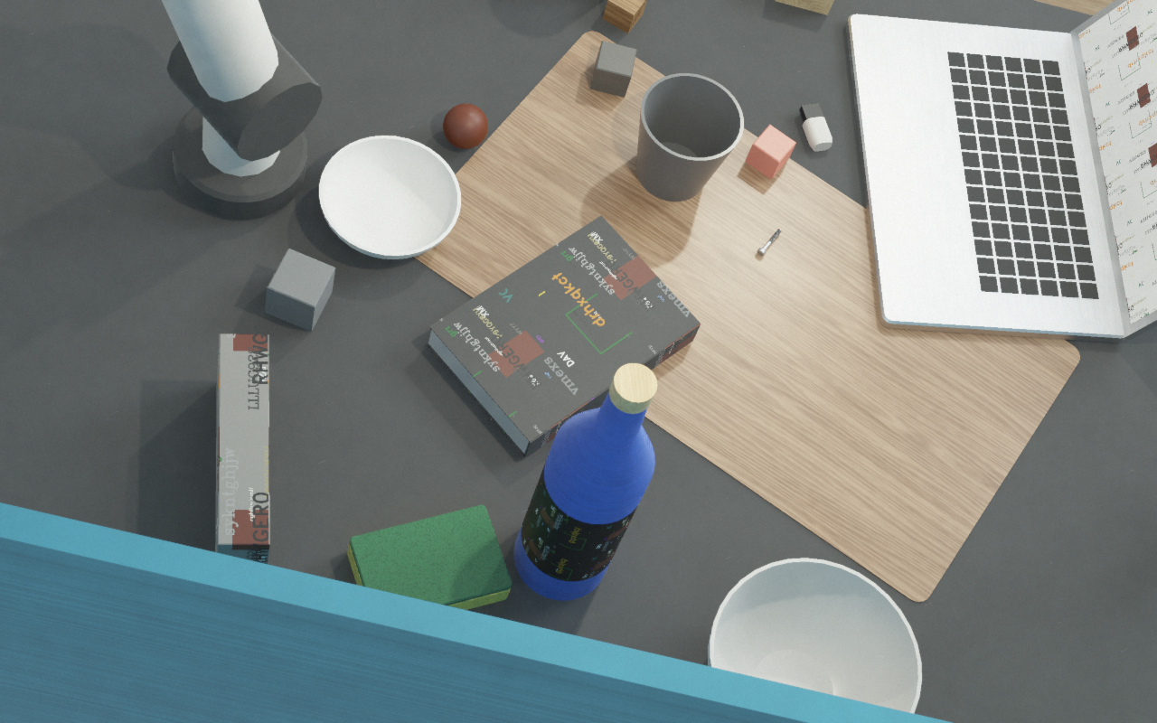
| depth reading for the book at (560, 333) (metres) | 1.71 |
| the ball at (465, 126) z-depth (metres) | 1.79 |
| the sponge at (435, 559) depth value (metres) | 1.60 |
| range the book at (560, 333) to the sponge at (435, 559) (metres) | 0.23 |
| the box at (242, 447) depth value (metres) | 1.56 |
